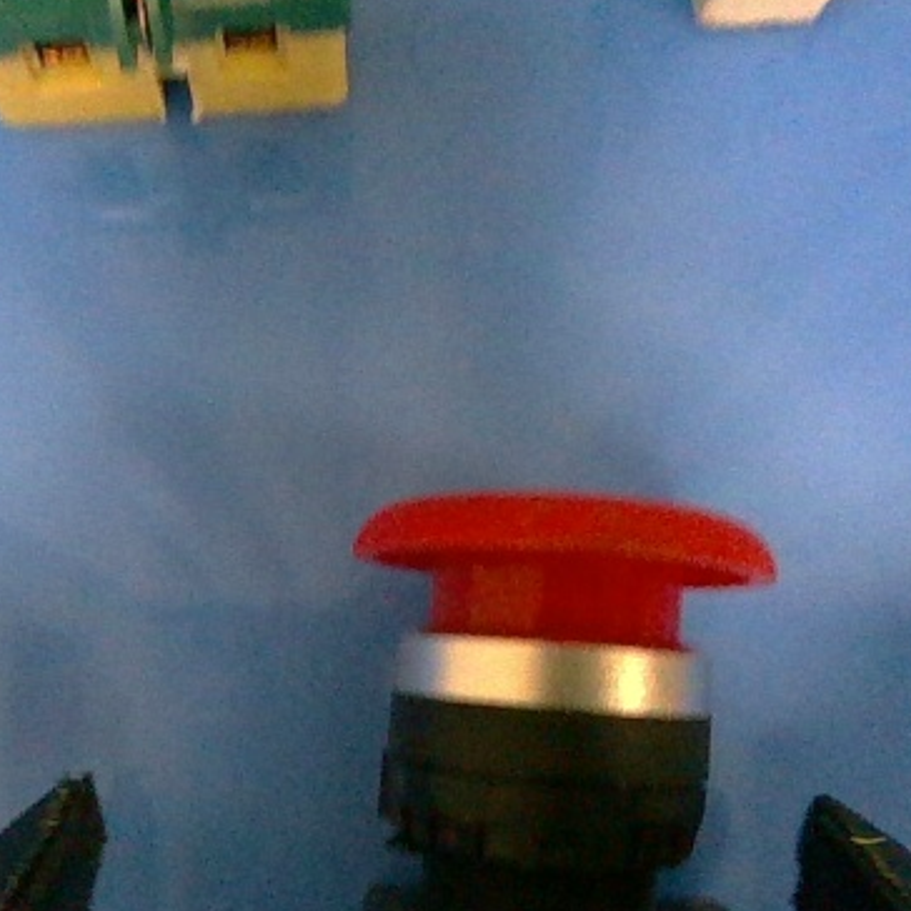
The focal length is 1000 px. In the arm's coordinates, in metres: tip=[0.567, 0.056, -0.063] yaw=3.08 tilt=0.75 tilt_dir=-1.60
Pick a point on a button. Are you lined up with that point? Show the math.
Button: at (566, 544)
Spot straight below the gripper: (429, 788)
Offset right in the picture ≈ 0.010 m
Offset up in the picture ≈ 0.020 m
Picture right, in the arm's axes = (cos(yaw), sin(yaw)) = (cos(3.08), sin(3.08)) = (-0.998, 0.062)
Picture up, in the arm's axes = (-sin(yaw), cos(yaw)) = (-0.062, -0.998)
Move = offset right · picture right + offset up · picture up = 0.010 · (-0.998, 0.062) + 0.020 · (-0.062, -0.998) = (-0.011, -0.019) m
Target = tip + move = (0.567, 0.056) + (-0.011, -0.019) = (0.556, 0.037) m
Distance to move = √((-0.011)² + (-0.019)²) = 0.022 m
Lined up (within 0.02 m)? 0.022 ≥ 0.02, so no
